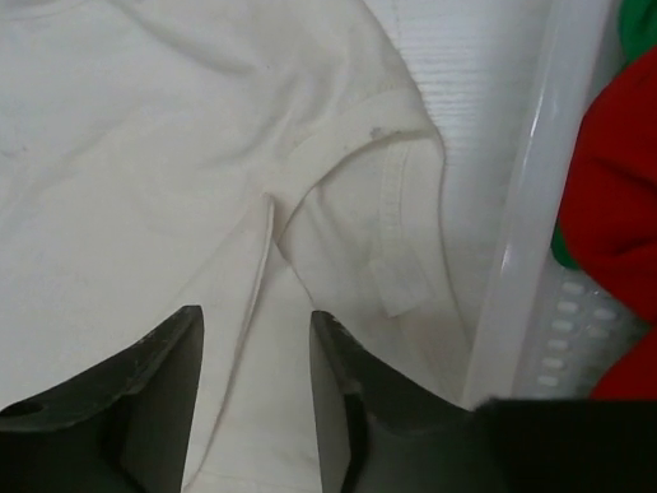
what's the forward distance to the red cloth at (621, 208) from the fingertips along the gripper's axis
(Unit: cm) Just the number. 4.2
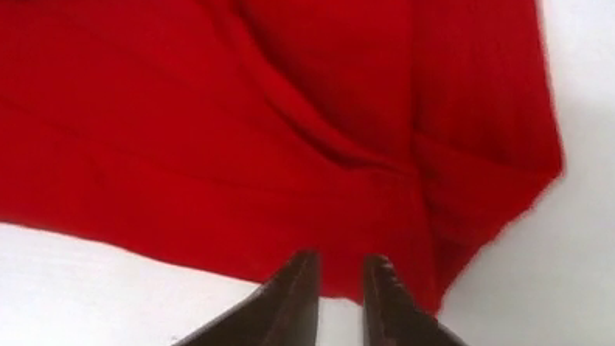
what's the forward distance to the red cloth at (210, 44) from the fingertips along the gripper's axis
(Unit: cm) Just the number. 9.2
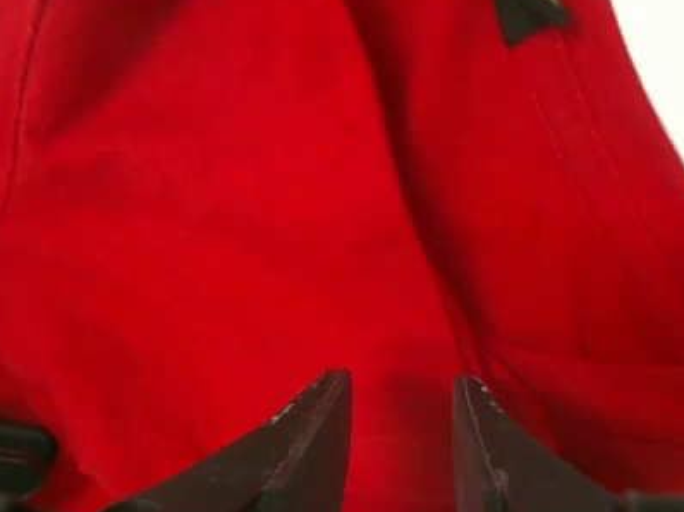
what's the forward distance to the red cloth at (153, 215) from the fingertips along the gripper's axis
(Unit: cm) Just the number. 6.9
